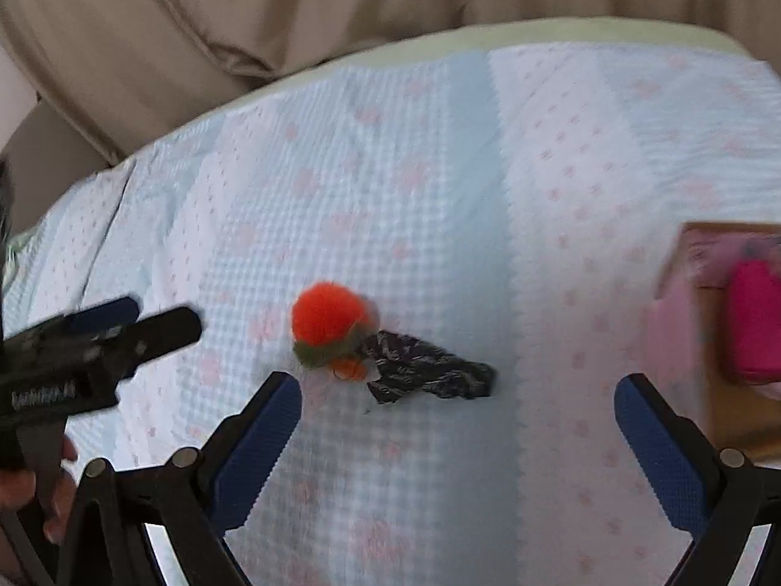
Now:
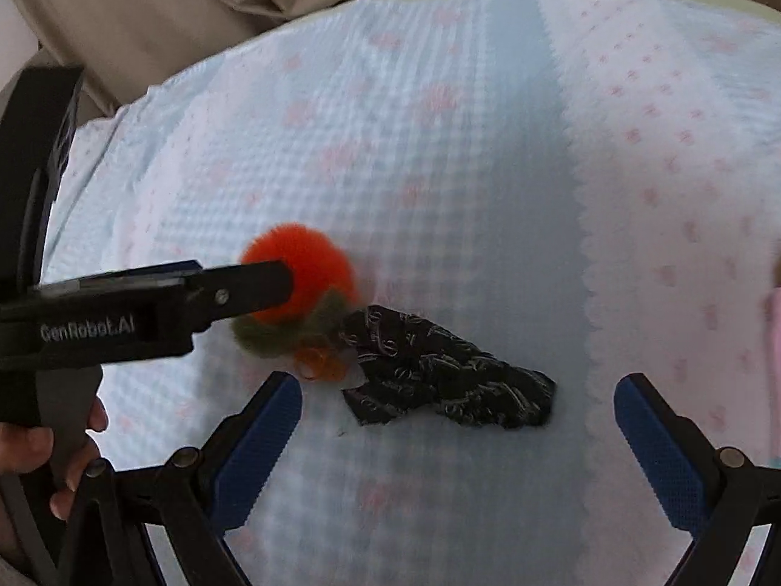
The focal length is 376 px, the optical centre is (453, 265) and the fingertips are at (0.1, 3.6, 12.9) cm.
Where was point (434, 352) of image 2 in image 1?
[420, 355]
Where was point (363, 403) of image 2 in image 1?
[380, 389]
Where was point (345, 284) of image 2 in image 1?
[364, 318]
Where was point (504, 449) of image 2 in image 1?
[466, 411]
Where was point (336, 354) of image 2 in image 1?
[360, 362]
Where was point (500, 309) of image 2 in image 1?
[461, 326]
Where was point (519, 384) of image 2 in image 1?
[470, 371]
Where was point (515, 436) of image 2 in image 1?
[472, 403]
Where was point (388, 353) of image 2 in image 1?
[393, 358]
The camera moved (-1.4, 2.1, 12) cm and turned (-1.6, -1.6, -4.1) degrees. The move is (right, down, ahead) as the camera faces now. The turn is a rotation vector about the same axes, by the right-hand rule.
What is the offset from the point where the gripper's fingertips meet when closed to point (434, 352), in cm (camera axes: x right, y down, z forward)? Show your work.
In image 1: (420, 355)
Lens distortion: too large to triangulate
Depth ≈ 16.9 cm
Right of the camera = (x - centre x) * depth / focal length = (434 - 453) * 16.9 / 376 = -0.9 cm
Down from the camera = (y - centre y) * depth / focal length = (352 - 265) * 16.9 / 376 = 3.9 cm
From the fingertips = (right, down, depth) - fingertips = (-0.9, 3.9, 16.9) - (0.1, 3.6, 12.9) = (-1.0, 0.3, 4.0) cm
Between the fingers? no
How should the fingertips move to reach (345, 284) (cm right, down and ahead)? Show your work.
In image 1: (364, 318)
Lens distortion: too large to triangulate
Depth ≈ 19.8 cm
Right of the camera ≈ -5.9 cm
Down from the camera ≈ 1.0 cm
From the fingertips = (right, down, depth) - fingertips = (-5.9, 1.0, 19.8) - (0.1, 3.6, 12.9) = (-6.0, -2.6, 6.9) cm
Between the fingers? no
